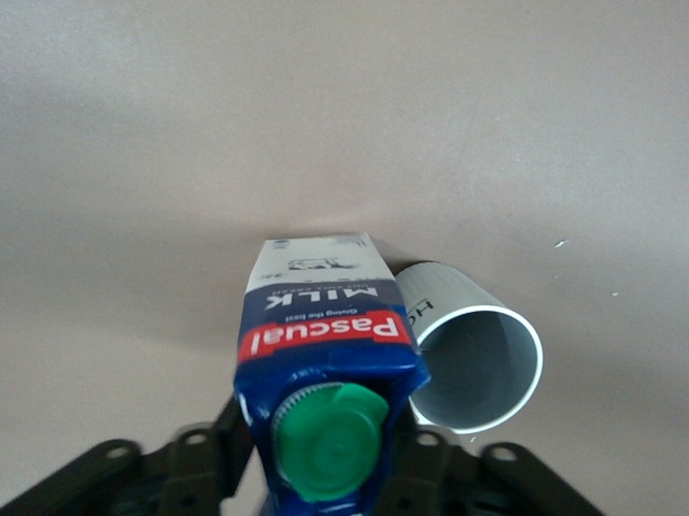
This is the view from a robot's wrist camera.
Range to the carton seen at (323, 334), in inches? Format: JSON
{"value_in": 5.5}
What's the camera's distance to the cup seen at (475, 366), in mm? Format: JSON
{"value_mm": 276}
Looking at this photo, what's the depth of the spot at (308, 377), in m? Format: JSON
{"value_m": 0.126}
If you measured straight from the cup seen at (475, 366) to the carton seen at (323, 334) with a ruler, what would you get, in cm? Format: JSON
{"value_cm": 17.0}
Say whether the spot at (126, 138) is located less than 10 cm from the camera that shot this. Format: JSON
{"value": false}
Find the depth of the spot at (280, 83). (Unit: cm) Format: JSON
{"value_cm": 26.2}
